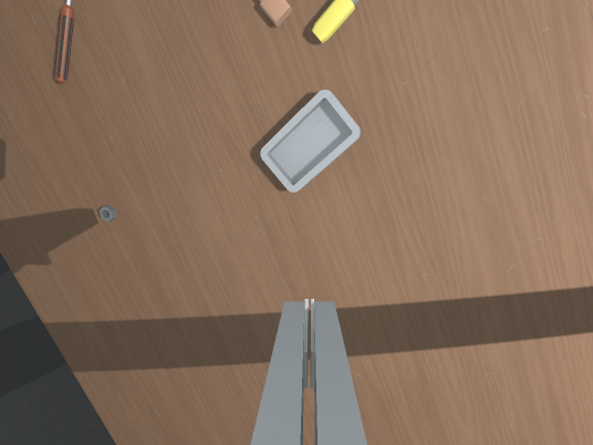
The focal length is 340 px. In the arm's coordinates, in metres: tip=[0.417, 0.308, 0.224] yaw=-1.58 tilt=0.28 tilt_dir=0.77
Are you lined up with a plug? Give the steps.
Plug: pixel (337, 12)
Going straight down, the gripper lands at: (359, 195)
Error right in the picture ≈ -0.026 m
Error up in the picture ≈ 0.157 m
Picture right, in the arm's axes = (cos(yaw), sin(yaw)) = (cos(-1.58), sin(-1.58)) = (-0.009, -1.000)
Picture up, in the arm's axes = (-sin(yaw), cos(yaw)) = (1.000, -0.009)
Move = error right × picture right + error up × picture up = -0.026 × (-0.009, -1.000) + 0.157 × (1.000, -0.009) = (0.157, 0.025) m
New position = tip + move = (0.417, 0.308) + (0.157, 0.025) = (0.574, 0.333) m
Length of the move = √(0.157² + 0.025²) = 0.159 m
Lined up (within 0.02 m)? 0.159 ≥ 0.02, so no
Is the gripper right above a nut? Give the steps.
Nut: pixel (105, 214)
Going straight down, the gripper lands at: (359, 195)
Error right in the picture ≈ -0.306 m
Error up in the picture ≈ -0.033 m
Picture right, in the arm's axes = (cos(yaw), sin(yaw)) = (cos(-1.58), sin(-1.58)) = (-0.009, -1.000)
Picture up, in the arm's axes = (-sin(yaw), cos(yaw)) = (1.000, -0.009)
Move = error right × picture right + error up × picture up = -0.306 × (-0.009, -1.000) + (-0.033) × (1.000, -0.009) = (-0.030, 0.306) m
New position = tip + move = (0.417, 0.308) + (-0.030, 0.306) = (0.387, 0.614) m
Length of the move = √((-0.030)² + 0.306²) = 0.307 m
Lined up (within 0.02 m)? 0.307 ≥ 0.02, so no
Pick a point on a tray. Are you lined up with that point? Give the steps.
Tray: pixel (310, 141)
Going straight down, the gripper lands at: (359, 195)
Error right in the picture ≈ -0.051 m
Error up in the picture ≈ 0.053 m
Picture right, in the arm's axes = (cos(yaw), sin(yaw)) = (cos(-1.58), sin(-1.58)) = (-0.009, -1.000)
Picture up, in the arm's axes = (-sin(yaw), cos(yaw)) = (1.000, -0.009)
Move = error right × picture right + error up × picture up = -0.051 × (-0.009, -1.000) + 0.053 × (1.000, -0.009) = (0.053, 0.051) m
New position = tip + move = (0.417, 0.308) + (0.053, 0.051) = (0.470, 0.359) m
Length of the move = √(0.053² + 0.051²) = 0.074 m
Lined up (within 0.02 m)? 0.074 ≥ 0.02, so no
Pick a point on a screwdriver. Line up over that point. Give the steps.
Screwdriver: pixel (64, 39)
Going straight down, the gripper lands at: (359, 195)
Error right in the picture ≈ -0.311 m
Error up in the picture ≈ 0.152 m
Picture right, in the arm's axes = (cos(yaw), sin(yaw)) = (cos(-1.58), sin(-1.58)) = (-0.009, -1.000)
Picture up, in the arm's axes = (-sin(yaw), cos(yaw)) = (1.000, -0.009)
Move = error right × picture right + error up × picture up = -0.311 × (-0.009, -1.000) + 0.152 × (1.000, -0.009) = (0.155, 0.310) m
New position = tip + move = (0.417, 0.308) + (0.155, 0.310) = (0.572, 0.618) m
Length of the move = √(0.155² + 0.310²) = 0.347 m
Lined up to begin with (within 0.02 m)? 0.347 ≥ 0.02, so no
